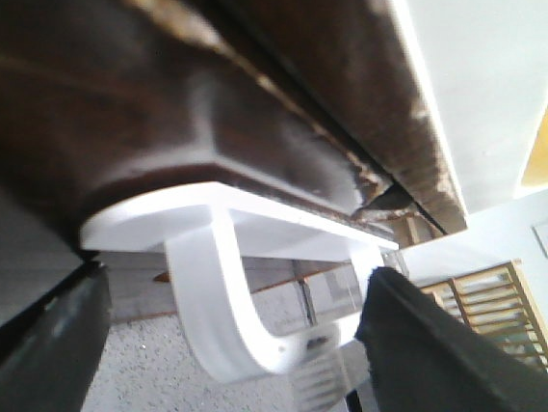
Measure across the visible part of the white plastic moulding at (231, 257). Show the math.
True size ~ 3.5 cm
Endpoints: (197, 358), (254, 195)
Size in pixels = sqrt((254 - 197)**2 + (358 - 195)**2) = 173 px
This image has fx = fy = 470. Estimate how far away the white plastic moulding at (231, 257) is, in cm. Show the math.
Distance = focal length * true size / size in pixels = 470 * 3.5 / 173 = 9.5 cm
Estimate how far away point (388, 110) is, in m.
0.081
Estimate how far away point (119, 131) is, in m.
0.062
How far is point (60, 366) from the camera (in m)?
0.083
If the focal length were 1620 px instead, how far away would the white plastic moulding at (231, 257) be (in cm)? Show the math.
Distance = focal length * true size / size in pixels = 1620 * 3.5 / 173 = 32.8 cm
